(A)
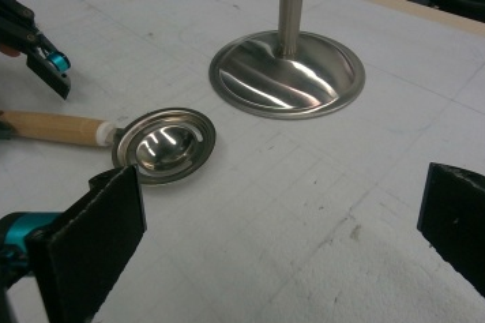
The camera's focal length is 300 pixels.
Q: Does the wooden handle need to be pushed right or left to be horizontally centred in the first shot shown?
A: right
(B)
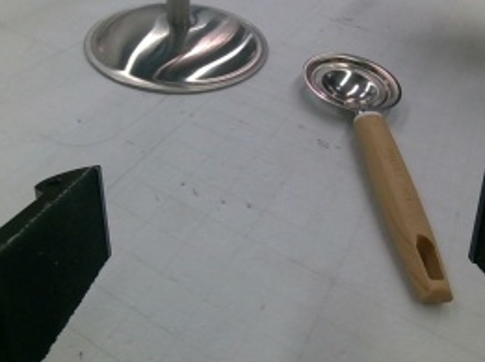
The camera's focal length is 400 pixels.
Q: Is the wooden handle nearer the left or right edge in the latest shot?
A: right
